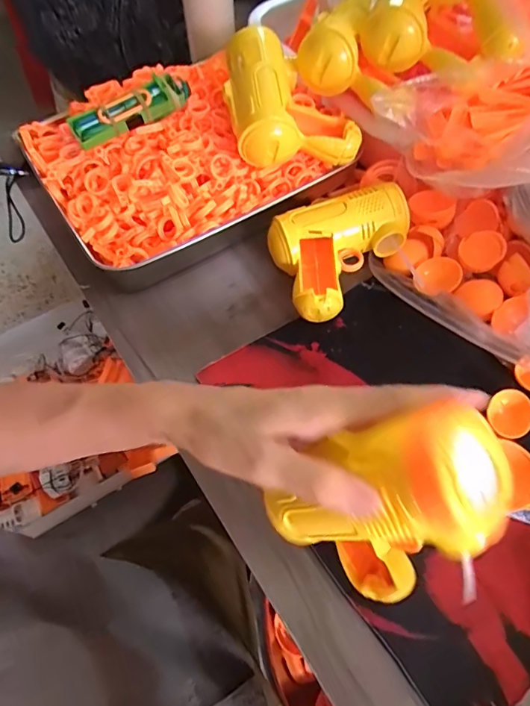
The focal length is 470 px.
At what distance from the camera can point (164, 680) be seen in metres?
0.322

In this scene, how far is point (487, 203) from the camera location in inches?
18.05

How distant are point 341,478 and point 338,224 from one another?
284 millimetres

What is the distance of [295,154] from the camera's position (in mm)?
464

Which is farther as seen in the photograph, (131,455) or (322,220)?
(131,455)

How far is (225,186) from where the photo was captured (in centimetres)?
45.4

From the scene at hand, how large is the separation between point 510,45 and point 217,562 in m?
0.533

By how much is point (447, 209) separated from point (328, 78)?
0.168 meters

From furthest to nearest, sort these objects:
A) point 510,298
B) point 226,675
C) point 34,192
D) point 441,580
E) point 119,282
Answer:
point 34,192
point 119,282
point 510,298
point 226,675
point 441,580

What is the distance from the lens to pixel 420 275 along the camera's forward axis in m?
0.448

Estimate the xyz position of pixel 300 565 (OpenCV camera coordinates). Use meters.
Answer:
(0.026, 0.154, 0.339)

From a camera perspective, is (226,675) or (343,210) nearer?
(226,675)

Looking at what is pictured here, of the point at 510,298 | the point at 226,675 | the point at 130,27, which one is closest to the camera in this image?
the point at 226,675

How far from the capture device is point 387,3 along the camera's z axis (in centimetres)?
41.2

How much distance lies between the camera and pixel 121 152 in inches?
18.17

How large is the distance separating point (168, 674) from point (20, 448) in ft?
0.621

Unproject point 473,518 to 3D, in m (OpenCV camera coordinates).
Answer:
(0.092, 0.073, 0.207)

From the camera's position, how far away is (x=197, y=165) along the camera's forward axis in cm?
45.3

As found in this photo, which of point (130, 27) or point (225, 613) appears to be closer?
point (225, 613)

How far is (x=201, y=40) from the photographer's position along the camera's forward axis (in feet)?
1.820

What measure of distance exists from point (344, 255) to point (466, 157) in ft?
0.447

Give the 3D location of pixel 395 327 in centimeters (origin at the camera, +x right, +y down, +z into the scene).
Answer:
(14.8, -2.8, 53.3)

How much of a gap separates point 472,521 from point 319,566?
162 mm
